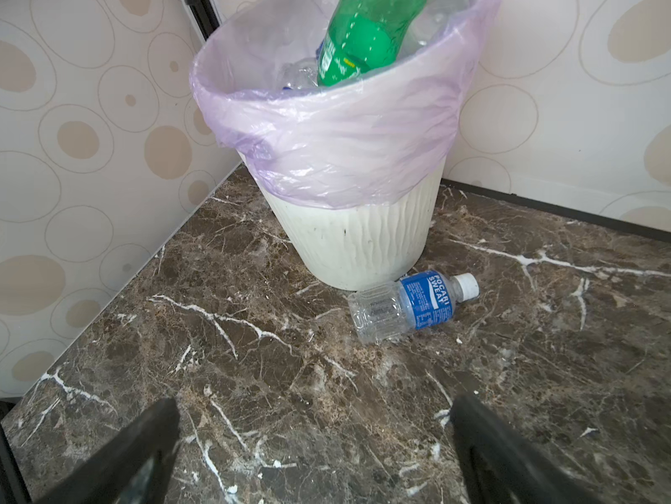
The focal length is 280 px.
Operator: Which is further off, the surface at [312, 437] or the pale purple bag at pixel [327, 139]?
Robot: the surface at [312, 437]
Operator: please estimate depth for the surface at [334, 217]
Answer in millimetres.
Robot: around 289 millimetres
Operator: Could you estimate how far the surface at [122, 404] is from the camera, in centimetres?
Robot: around 40.3 centimetres
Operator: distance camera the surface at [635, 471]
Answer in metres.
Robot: around 0.287 metres
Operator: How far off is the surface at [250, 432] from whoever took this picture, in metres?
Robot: around 0.356 metres
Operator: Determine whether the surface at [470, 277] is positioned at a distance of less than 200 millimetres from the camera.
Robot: no
